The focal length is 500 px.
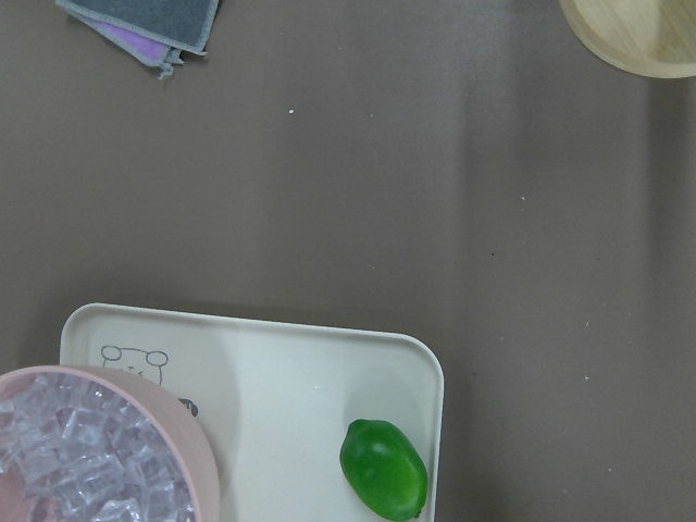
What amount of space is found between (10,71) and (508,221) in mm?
426

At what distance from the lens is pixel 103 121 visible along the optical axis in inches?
16.08

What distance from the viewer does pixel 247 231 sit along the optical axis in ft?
1.268

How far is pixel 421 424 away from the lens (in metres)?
0.359

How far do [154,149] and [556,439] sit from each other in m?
0.369

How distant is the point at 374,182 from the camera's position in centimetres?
36.7

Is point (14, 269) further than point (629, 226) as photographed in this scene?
Yes

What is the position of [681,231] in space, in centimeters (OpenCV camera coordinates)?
(21.7, -1.9, 32.8)

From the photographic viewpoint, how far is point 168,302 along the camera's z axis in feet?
1.312

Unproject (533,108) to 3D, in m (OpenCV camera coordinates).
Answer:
(0.126, -0.104, 0.345)

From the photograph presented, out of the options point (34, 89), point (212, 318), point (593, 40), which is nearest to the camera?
point (593, 40)

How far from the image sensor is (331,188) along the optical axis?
37.3 cm

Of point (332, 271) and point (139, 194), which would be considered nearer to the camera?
point (332, 271)

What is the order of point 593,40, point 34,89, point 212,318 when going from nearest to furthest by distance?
point 593,40
point 212,318
point 34,89

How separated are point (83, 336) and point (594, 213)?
40.1 centimetres

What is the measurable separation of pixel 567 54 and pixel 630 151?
0.078 meters

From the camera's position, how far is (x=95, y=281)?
0.412 meters

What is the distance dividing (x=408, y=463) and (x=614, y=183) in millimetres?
230

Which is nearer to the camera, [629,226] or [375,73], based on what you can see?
[629,226]

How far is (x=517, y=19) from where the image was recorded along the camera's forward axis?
34.6cm

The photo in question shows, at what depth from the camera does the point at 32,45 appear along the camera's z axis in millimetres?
420

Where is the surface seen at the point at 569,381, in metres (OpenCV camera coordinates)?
(0.150, 0.083, 0.343)

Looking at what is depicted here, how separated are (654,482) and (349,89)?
34.2cm
